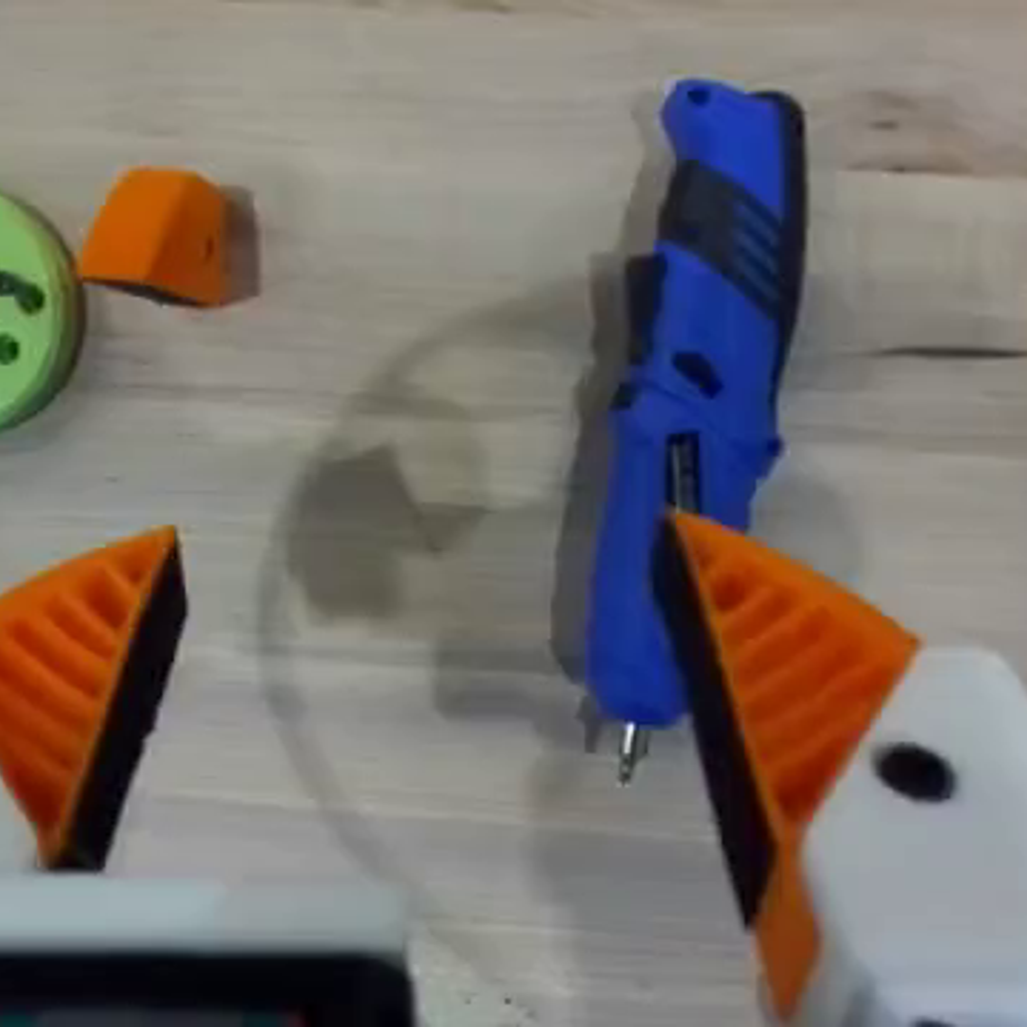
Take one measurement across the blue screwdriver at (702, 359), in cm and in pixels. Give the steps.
Real size ≈ 21.6 cm
Edges: (635, 764), (747, 92)
Size in pixels = √((747 - 635)² + (764 - 92)²) = 681 px
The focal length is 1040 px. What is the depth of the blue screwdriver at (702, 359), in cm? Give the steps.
Distance = focal length × real size / size in pixels = 1040 × 21.6 / 681 = 33.0 cm
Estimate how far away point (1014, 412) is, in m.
0.35
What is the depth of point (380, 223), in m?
0.36
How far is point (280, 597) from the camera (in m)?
0.37
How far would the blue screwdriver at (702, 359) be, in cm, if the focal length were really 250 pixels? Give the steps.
Distance = focal length × real size / size in pixels = 250 × 21.6 / 681 = 7.9 cm
